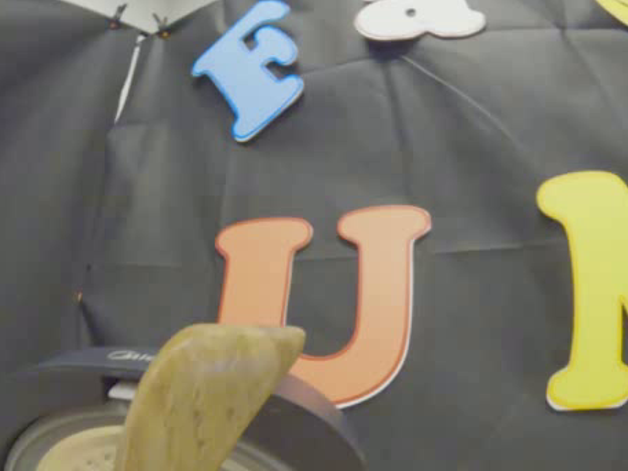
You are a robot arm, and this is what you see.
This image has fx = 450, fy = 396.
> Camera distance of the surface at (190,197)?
about 867 mm
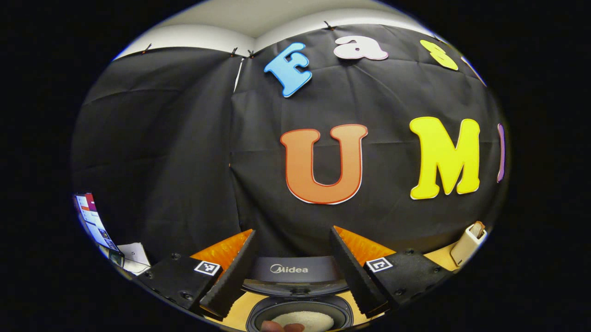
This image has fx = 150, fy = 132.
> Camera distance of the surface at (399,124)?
about 353 mm
